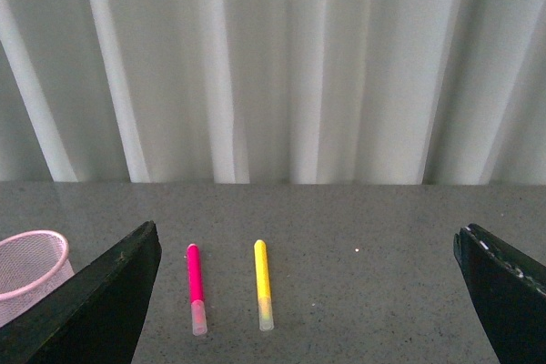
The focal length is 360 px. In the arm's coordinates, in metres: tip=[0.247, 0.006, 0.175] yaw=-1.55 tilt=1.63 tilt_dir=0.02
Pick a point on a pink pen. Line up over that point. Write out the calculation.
Pink pen: pixel (194, 262)
Where the gripper would land: below the image
Error right in the image: about -0.118 m
Error up in the image: about 0.275 m
Image right, in the arm's axes = (cos(yaw), sin(yaw)) = (cos(-1.55), sin(-1.55)) = (0.021, -1.000)
Image up, in the arm's axes = (-sin(yaw), cos(yaw)) = (1.000, 0.021)
Move = error right * image right + error up * image up = -0.118 * (0.021, -1.000) + 0.275 * (1.000, 0.021) = (0.273, 0.124) m
New position = tip + move = (0.247, 0.006) + (0.273, 0.124) = (0.520, 0.130) m
Length of the move = sqrt(0.273^2 + 0.124^2) = 0.300 m
Lined up before moving (within 0.02 m)? 0.300 >= 0.02, so no
